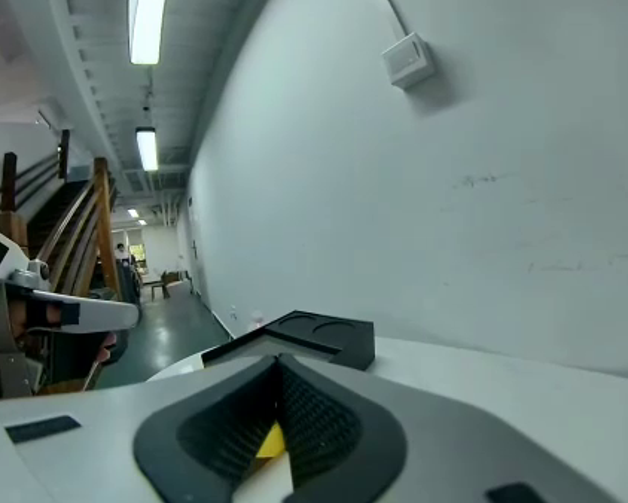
(1) Camera-to-box at (x=313, y=334) range in meters? Just the number.
Solution: 0.40
(2) Camera-to-pixel (x=78, y=283) range in meters? Just the number.
Solution: 1.25
(3) Camera-to-pixel (x=179, y=264) range in meters? Just the number.
Solution: 3.81
(4) Camera-to-pixel (x=226, y=54) range in meters? Just the number.
Solution: 1.20
(5) Camera-to-pixel (x=113, y=292) range in meters? Just the number.
Solution: 1.79
(6) Camera-to-pixel (x=316, y=305) range in meters? Just the number.
Solution: 0.80
(7) Is it pixel (x=180, y=240) or pixel (x=116, y=274) that's farther from the camera?
Solution: pixel (x=180, y=240)
(8) Calculate the distance from the box at (x=313, y=334) to pixel (x=78, y=283). Report lengths in meters. Just the number.
Solution: 2.09
